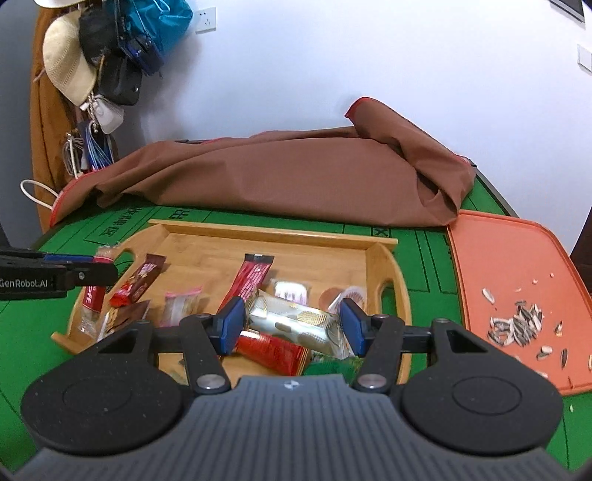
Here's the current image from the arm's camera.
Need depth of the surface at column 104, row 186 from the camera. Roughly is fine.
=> 18 in.
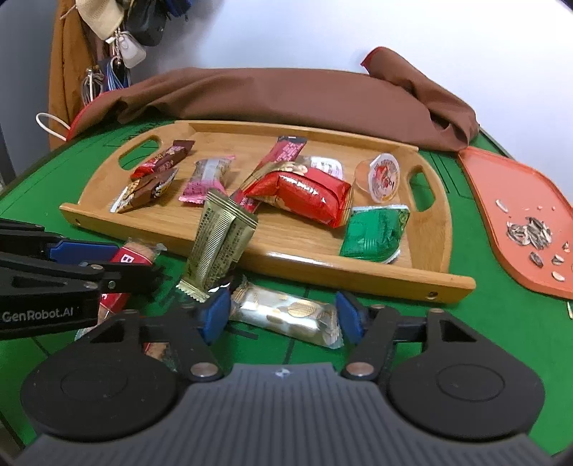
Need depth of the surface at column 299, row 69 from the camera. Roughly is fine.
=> 19 in.
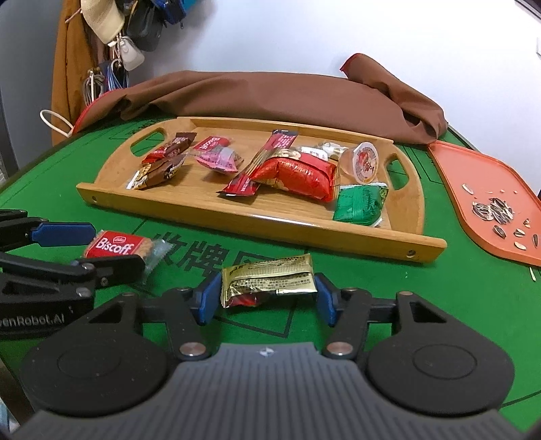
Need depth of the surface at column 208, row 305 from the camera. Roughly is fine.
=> 4 in.
